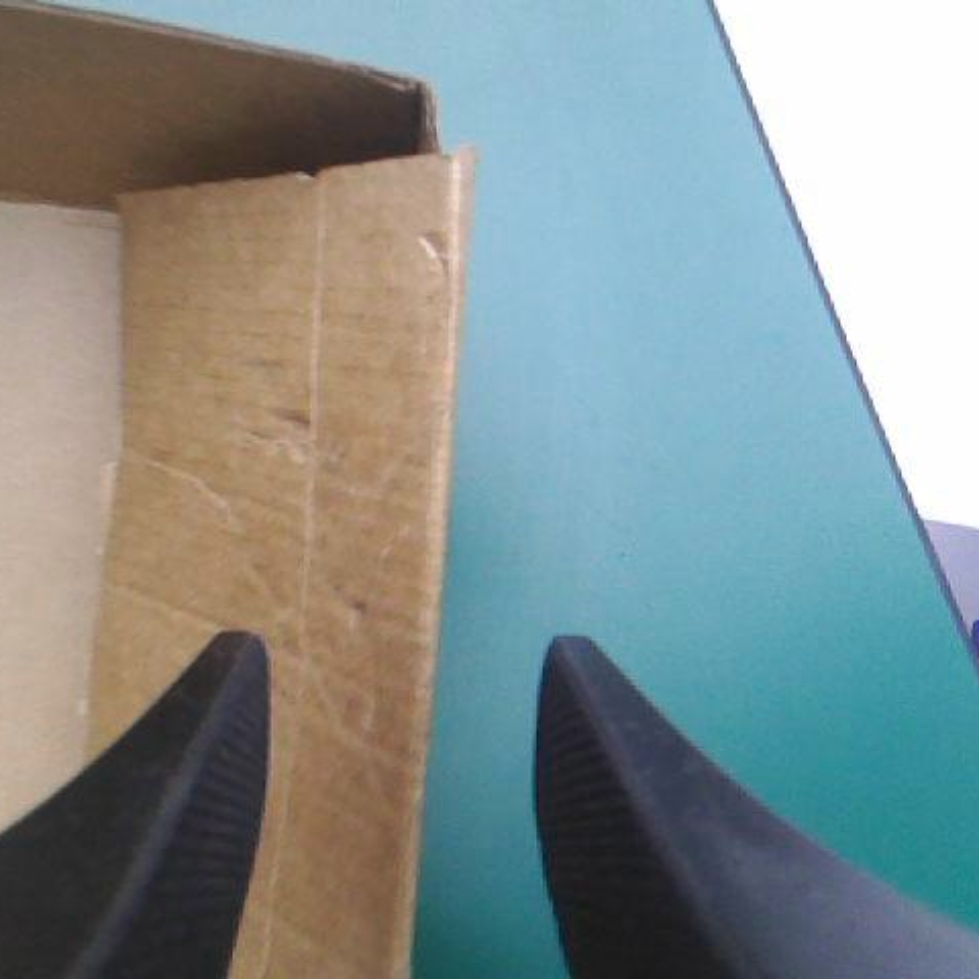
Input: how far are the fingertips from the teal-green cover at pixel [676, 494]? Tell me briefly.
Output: 15.1 cm in a straight line.
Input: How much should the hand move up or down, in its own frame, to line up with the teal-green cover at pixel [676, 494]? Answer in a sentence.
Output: The gripper should go 2.9 cm down.
